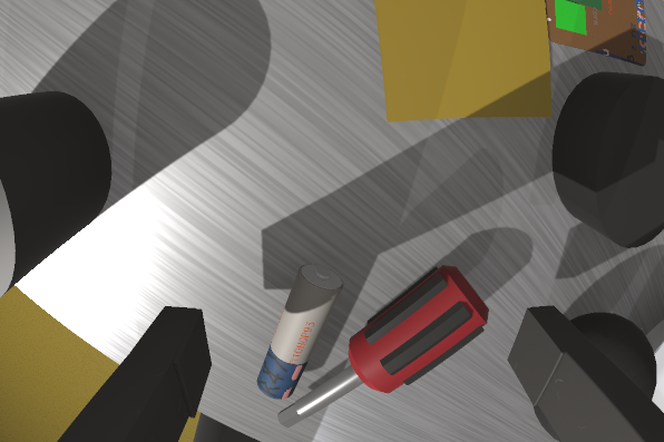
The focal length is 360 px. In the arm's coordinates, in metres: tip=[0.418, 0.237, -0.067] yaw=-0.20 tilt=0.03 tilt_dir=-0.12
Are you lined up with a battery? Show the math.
Battery: pixel (299, 330)
Going straight down, the gripper lands at: (360, 294)
Error right in the picture ≈ -0.021 m
Error up in the picture ≈ -0.004 m
Picture right, in the arm's axes = (cos(yaw), sin(yaw)) = (cos(-0.20), sin(-0.20)) = (0.980, -0.199)
Picture up, in the arm's axes = (-sin(yaw), cos(yaw)) = (0.199, 0.980)
Move = error right · picture right + error up · picture up = -0.021 · (0.980, -0.199) + (-0.004) · (0.199, 0.980) = (-0.021, 0.000) m
Goal = tip + move = (0.418, 0.237) + (-0.021, 0.000) = (0.397, 0.237) m
Distance to move = √((-0.021)² + 0.000²) = 0.021 m
Lined up (within 0.02 m)? 0.021 ≥ 0.02, so no
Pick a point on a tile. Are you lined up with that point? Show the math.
Tile: pixel (462, 41)
Going straight down, the gripper lands at: (360, 294)
Error right in the picture ≈ 0.024 m
Error up in the picture ≈ 0.081 m
Picture right, in the arm's axes = (cos(yaw), sin(yaw)) = (cos(-0.20), sin(-0.20)) = (0.980, -0.199)
Picture up, in the arm's axes = (-sin(yaw), cos(yaw)) = (0.199, 0.980)
Move = error right · picture right + error up · picture up = 0.024 · (0.980, -0.199) + 0.081 · (0.199, 0.980) = (0.040, 0.075) m
Goal = tip + move = (0.418, 0.237) + (0.040, 0.075) = (0.458, 0.312) m
Distance to move = √(0.040² + 0.075²) = 0.085 m
Lined up (within 0.02 m)? 0.085 ≥ 0.02, so no
